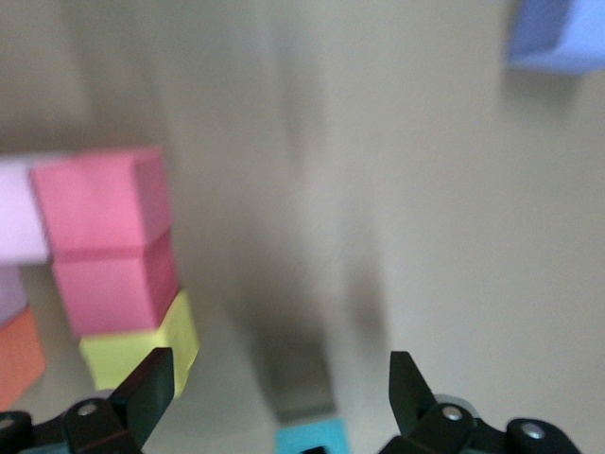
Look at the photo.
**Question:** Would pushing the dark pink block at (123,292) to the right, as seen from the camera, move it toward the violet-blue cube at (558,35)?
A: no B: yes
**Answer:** B

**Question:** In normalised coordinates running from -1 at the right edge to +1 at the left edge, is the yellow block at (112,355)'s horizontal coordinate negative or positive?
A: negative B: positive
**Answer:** B

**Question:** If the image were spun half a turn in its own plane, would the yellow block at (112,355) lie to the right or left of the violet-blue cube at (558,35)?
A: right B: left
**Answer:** A

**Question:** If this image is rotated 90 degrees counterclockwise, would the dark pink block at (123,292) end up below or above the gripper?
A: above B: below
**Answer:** B

